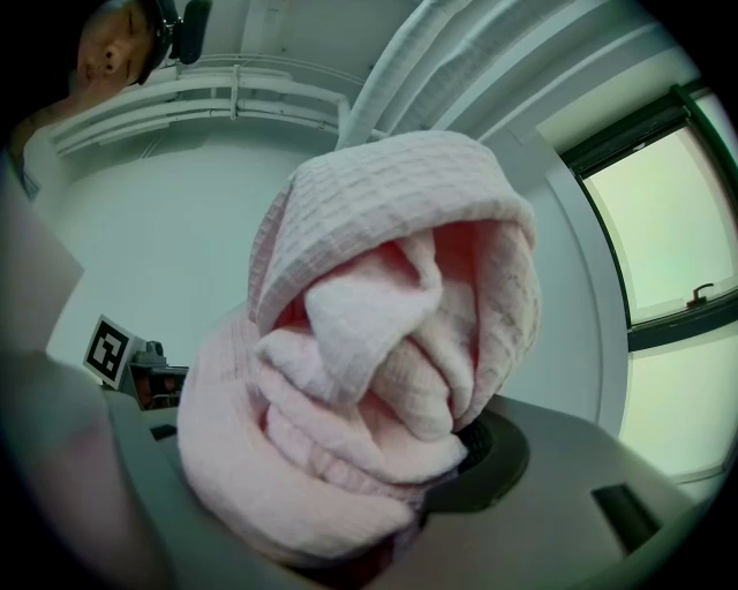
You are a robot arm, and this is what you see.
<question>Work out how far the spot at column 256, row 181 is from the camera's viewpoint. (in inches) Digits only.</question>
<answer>38.3</answer>
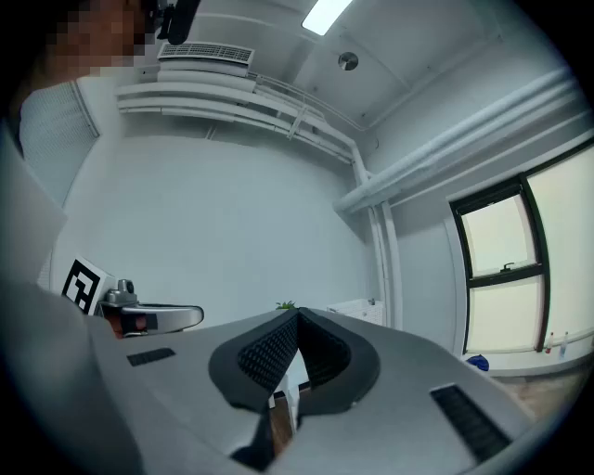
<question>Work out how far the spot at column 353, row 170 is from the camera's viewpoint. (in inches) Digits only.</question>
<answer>78.8</answer>
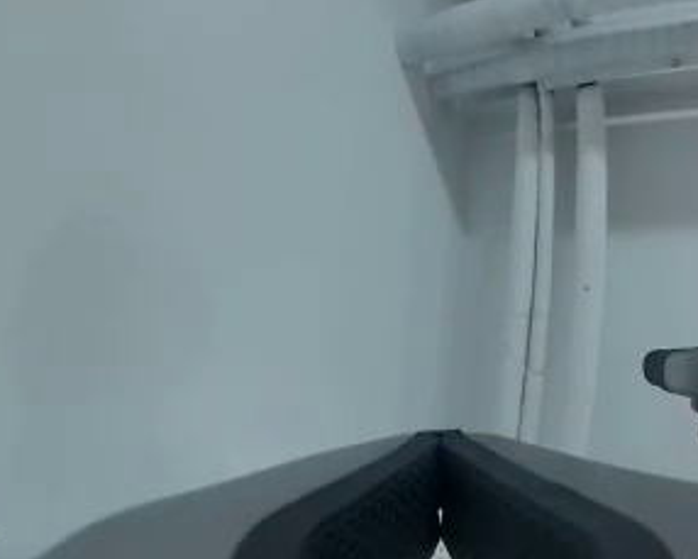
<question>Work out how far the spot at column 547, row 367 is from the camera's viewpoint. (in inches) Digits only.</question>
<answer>37.7</answer>
